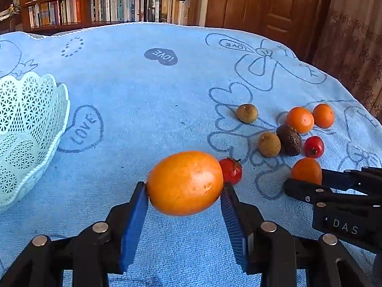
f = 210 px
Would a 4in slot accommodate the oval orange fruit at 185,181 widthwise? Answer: Yes.
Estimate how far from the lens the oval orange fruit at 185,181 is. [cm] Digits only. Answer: 10.6
